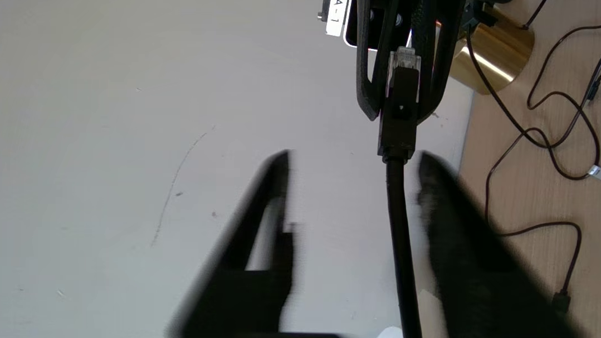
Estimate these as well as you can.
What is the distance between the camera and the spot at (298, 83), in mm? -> about 538 millimetres
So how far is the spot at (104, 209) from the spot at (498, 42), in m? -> about 0.583 metres
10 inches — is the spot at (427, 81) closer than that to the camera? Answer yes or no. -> yes
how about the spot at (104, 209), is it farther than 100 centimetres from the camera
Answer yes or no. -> no
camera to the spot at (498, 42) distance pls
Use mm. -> about 529 millimetres
